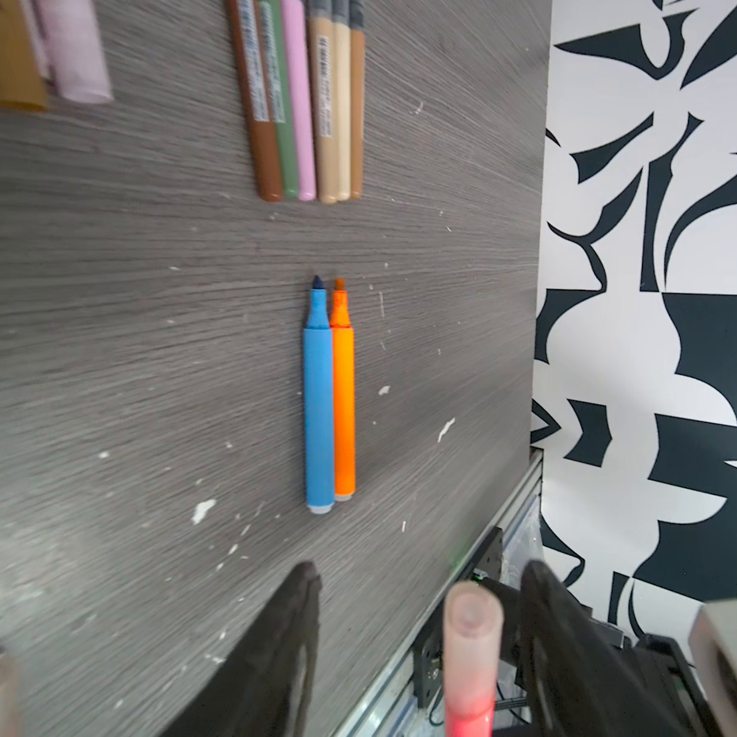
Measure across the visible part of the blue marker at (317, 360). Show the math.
Actual size ≈ 12.3 cm
Opposite edges: (316, 276), (321, 513)
Size in pixels = √((321 − 316)² + (513 − 276)²) = 237 px
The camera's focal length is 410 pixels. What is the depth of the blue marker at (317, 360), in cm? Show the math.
Distance = focal length × actual size ÷ size in pixels = 410 × 12.3 ÷ 237 = 21.3 cm
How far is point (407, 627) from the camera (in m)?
0.357
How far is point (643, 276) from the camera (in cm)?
58.9
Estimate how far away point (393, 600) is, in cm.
33.4
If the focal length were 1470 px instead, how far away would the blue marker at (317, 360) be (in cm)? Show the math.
Distance = focal length × actual size ÷ size in pixels = 1470 × 12.3 ÷ 237 = 76.3 cm
